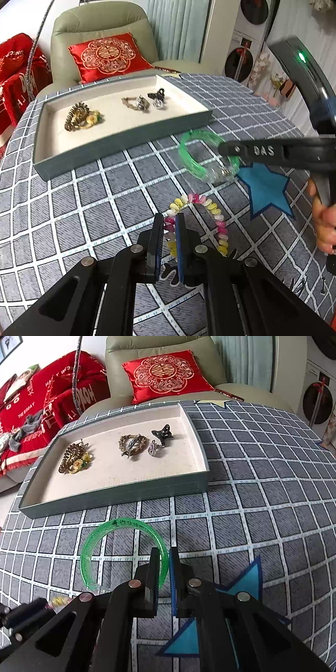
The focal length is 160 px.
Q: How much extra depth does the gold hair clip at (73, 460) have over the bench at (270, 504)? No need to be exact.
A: Approximately 72 mm.
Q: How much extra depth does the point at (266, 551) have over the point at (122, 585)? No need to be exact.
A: Approximately 63 mm.
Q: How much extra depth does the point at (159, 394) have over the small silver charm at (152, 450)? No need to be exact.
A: Approximately 405 mm.
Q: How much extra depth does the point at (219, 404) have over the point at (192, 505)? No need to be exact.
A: Approximately 156 mm.
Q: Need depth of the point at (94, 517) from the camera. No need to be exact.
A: Approximately 184 mm.
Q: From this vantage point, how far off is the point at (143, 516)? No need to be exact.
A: Approximately 177 mm.
